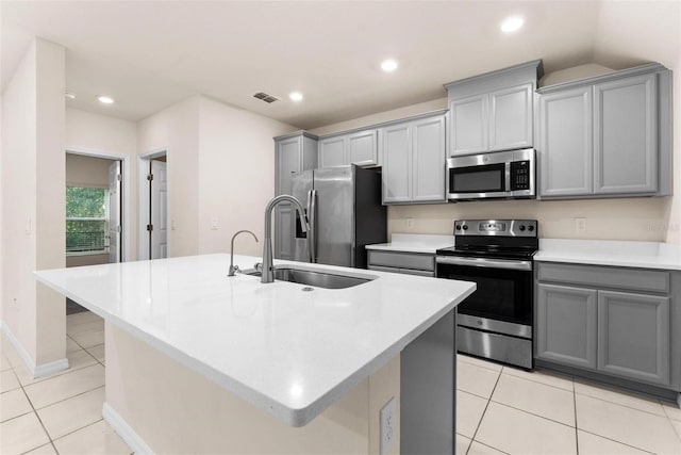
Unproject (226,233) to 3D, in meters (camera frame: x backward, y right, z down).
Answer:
(-3.84, -1.33, 0.07)

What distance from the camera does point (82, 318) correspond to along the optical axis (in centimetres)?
404

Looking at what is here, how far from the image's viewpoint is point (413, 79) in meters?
3.17

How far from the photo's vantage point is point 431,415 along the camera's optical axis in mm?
1254

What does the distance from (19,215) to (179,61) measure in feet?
6.50

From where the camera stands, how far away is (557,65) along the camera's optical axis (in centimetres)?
284

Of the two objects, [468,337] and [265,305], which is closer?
[265,305]

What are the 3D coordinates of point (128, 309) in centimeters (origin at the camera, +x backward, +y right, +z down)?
(-103, -66, 25)

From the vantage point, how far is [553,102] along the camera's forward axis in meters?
2.71

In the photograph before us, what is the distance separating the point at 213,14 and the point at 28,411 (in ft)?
9.21

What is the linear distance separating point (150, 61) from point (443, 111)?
2.72m

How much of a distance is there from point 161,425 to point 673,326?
2.96 metres

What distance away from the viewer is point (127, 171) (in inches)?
179

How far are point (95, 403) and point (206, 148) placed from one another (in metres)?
2.49

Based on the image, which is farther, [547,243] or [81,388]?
[547,243]

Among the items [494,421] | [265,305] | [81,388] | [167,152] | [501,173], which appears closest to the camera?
[265,305]

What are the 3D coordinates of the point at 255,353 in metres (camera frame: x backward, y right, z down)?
(-0.71, -0.18, 0.27)

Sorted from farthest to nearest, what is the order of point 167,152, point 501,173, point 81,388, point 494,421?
point 167,152 → point 501,173 → point 81,388 → point 494,421

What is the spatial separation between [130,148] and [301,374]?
5051 mm

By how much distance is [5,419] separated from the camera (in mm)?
1980

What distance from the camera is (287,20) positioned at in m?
2.29

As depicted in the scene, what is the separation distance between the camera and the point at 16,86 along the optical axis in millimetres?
3088
